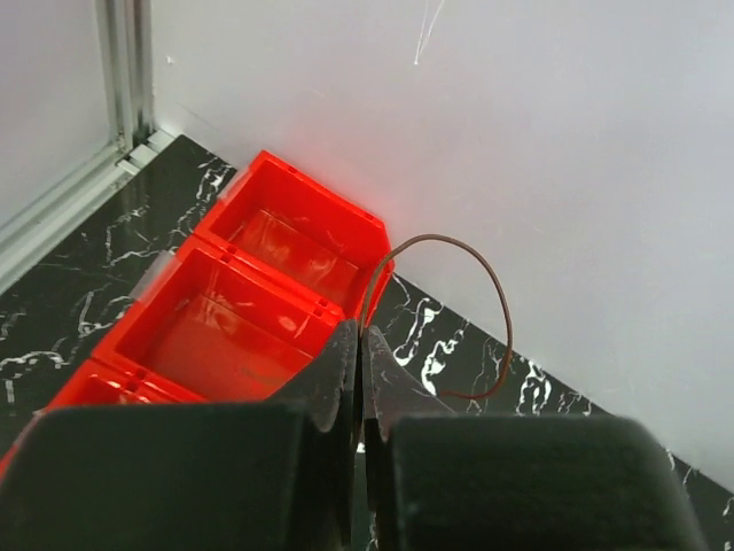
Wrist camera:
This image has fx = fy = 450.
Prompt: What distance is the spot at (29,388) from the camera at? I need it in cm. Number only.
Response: 34.2

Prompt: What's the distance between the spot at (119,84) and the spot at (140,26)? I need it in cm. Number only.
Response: 6.7

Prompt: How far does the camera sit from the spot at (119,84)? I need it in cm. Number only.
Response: 43.3

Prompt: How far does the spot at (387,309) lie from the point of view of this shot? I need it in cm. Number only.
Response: 50.5

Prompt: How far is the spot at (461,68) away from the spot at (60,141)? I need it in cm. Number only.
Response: 37.8

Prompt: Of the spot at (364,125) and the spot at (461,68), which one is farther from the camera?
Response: spot at (364,125)

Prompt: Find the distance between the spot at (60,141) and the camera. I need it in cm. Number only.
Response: 42.3

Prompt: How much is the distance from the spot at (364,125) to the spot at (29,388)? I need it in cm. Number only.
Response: 34.1

